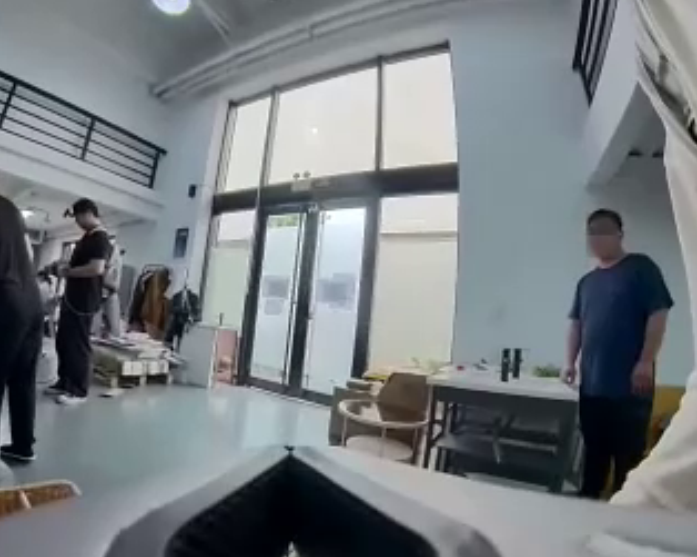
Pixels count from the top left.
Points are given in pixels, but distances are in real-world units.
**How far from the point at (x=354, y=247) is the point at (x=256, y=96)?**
Around 293cm.

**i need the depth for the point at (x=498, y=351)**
I'd say 279cm.

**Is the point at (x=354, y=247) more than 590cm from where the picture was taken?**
Nope

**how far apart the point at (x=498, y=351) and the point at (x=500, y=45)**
About 302cm, straight-line.

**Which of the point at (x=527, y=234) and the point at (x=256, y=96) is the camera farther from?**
The point at (x=256, y=96) is farther.

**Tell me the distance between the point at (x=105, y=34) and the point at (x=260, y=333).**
Estimated: 487cm.

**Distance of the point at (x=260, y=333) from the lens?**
399cm, roughly.

